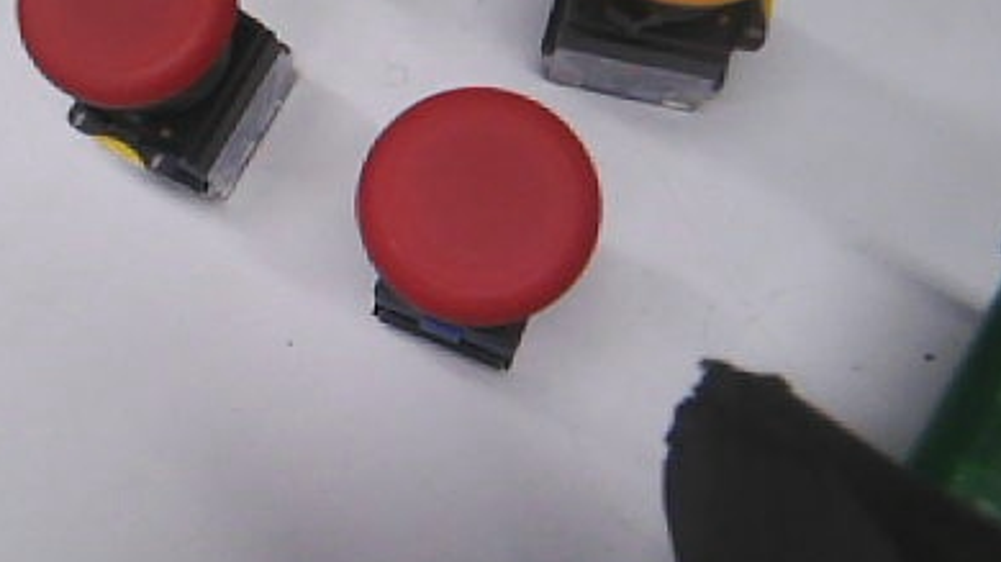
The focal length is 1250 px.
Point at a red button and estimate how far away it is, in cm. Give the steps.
Pixel: (481, 209)
Edges: (358, 206), (599, 206)
Size in the image = 599 - 358 = 241 px
Physical size: about 3.8 cm
Depth = focal length * physical size / size in the image = 1250 * 3.8 / 241 = 19.7 cm
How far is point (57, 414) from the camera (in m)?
0.27
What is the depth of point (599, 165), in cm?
27.3
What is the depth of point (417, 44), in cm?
28.4
